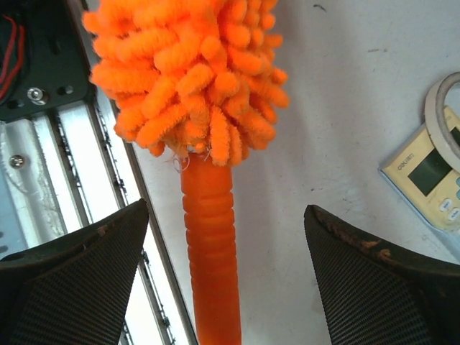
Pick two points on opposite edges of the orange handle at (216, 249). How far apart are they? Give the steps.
Actual span ~ 2.2 cm
Endpoints: (188, 251), (235, 248)
Apparent span = sqrt((235 - 188)**2 + (251 - 248)**2) = 47 px
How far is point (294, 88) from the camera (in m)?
0.232
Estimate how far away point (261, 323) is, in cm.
22.2
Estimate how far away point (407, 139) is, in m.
0.239
